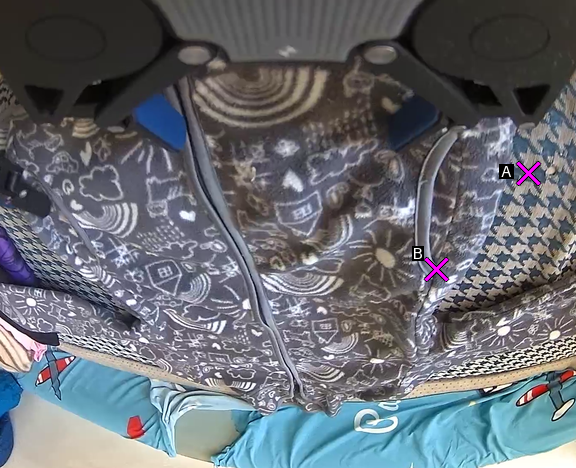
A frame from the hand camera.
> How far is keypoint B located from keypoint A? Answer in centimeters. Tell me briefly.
The distance of keypoint B from keypoint A is about 9.3 cm.
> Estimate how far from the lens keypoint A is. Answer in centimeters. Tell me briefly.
In this image, the depth of keypoint A is roughly 15.9 cm.
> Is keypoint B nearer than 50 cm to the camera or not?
Yes.
